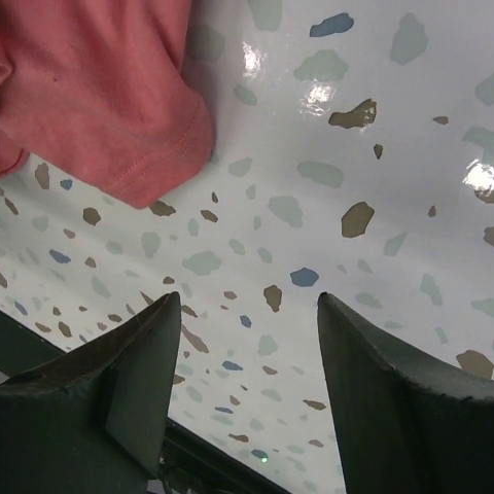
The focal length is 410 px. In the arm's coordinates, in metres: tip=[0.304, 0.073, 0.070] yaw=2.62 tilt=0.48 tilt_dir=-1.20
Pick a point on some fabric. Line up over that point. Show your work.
Fabric: pixel (73, 82)
Going straight down, the gripper lands at: (298, 224)
Error right in the picture ~ -0.083 m
Error up in the picture ~ 0.066 m
Picture right, in the arm's axes = (cos(yaw), sin(yaw)) = (cos(2.62), sin(2.62)) = (-0.867, 0.498)
Picture up, in the arm's axes = (-sin(yaw), cos(yaw)) = (-0.498, -0.867)
Move = error right * picture right + error up * picture up = -0.083 * (-0.867, 0.498) + 0.066 * (-0.498, -0.867) = (0.039, -0.099) m
Goal = tip + move = (0.304, 0.073) + (0.039, -0.099) = (0.343, -0.026) m
Distance to move = sqrt(0.039**2 + (-0.099)**2) = 0.106 m
Lined up before the move (within 0.02 m)? 0.106 >= 0.02, so no
